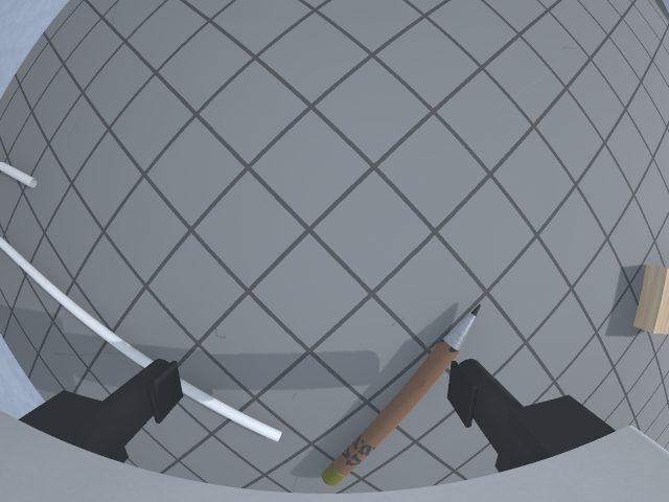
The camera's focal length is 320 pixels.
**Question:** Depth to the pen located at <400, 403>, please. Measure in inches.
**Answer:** 4.8 inches

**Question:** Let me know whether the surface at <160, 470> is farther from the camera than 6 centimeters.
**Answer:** yes

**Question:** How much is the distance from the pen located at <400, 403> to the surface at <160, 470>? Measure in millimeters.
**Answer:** 145 millimeters

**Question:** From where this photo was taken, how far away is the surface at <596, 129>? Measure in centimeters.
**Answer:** 11.7 centimeters

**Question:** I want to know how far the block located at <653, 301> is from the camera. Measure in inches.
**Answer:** 4.5 inches

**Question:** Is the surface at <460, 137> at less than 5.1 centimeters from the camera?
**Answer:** no

